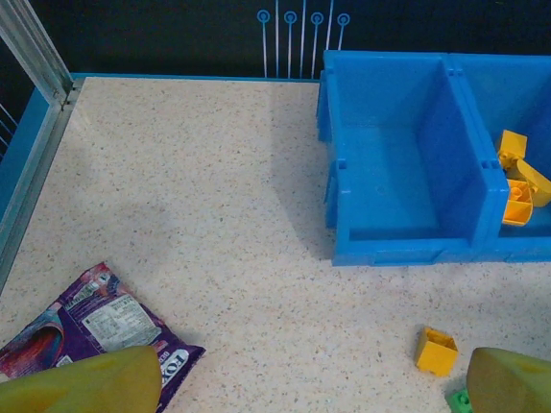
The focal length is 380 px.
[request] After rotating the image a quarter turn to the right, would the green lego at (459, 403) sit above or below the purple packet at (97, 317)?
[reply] below
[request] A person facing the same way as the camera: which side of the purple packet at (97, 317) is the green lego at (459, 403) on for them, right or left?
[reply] right
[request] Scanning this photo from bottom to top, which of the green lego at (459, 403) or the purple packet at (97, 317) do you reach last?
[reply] the purple packet
